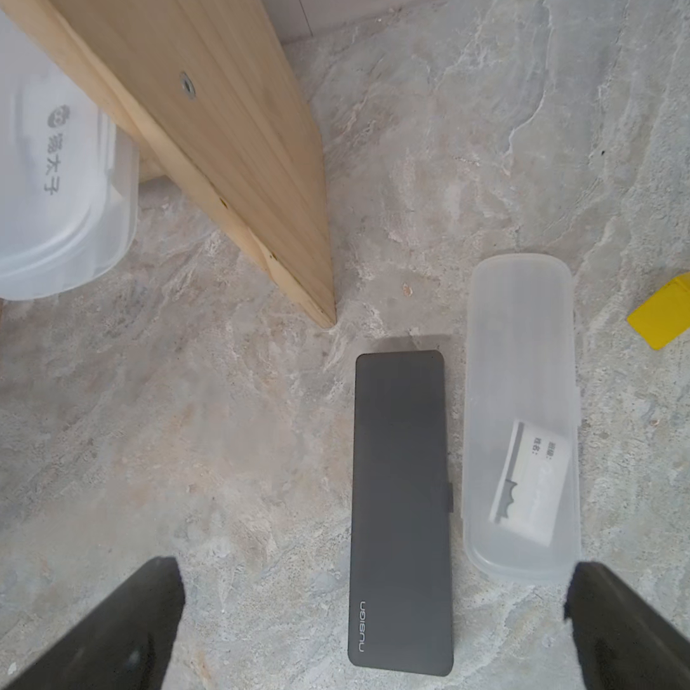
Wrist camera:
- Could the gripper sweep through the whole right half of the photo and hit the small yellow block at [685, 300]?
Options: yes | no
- yes
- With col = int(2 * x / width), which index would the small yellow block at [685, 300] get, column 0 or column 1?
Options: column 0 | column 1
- column 1
